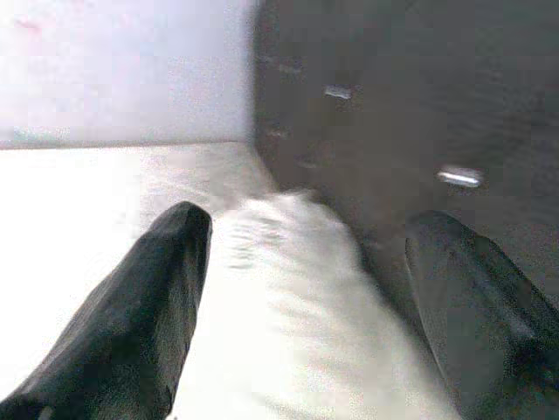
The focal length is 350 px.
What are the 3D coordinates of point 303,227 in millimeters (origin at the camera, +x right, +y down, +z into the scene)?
(36, 31, 550)

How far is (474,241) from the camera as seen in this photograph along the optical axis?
79 mm

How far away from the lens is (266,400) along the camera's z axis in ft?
1.004

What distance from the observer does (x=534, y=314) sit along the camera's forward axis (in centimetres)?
6.1

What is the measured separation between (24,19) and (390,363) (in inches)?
53.62

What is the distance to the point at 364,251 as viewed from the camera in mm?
480

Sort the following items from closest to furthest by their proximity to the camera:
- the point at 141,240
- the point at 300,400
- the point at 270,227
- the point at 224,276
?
the point at 141,240, the point at 300,400, the point at 224,276, the point at 270,227

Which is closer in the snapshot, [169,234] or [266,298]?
[169,234]

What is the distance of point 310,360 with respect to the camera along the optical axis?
33.0 centimetres

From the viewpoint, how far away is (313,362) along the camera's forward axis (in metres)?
0.329

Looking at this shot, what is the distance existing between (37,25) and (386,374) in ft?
4.426

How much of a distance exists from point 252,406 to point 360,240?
0.263 meters

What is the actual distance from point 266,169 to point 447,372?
974 millimetres

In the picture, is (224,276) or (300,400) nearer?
(300,400)

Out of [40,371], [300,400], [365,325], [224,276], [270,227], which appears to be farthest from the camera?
[270,227]

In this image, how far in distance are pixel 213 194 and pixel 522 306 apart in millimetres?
951

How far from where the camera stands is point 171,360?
2.80 inches

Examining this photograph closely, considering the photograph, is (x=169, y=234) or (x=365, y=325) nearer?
(x=169, y=234)

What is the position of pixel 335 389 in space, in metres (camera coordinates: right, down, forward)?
(0.048, 0.158, 0.307)

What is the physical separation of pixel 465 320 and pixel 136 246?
7.0 cm

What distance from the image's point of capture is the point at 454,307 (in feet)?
0.253

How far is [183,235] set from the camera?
0.079 meters

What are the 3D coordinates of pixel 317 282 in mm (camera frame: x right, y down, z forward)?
(45, 90, 427)
